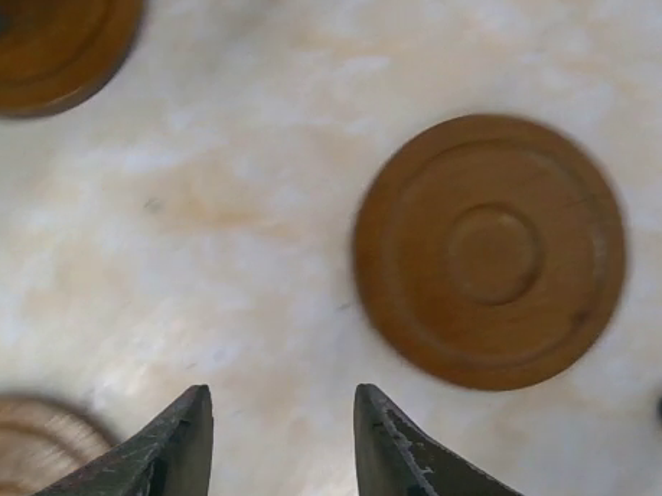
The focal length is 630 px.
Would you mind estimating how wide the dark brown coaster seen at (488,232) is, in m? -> 0.107 metres
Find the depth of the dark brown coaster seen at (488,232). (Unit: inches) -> 9.7 inches
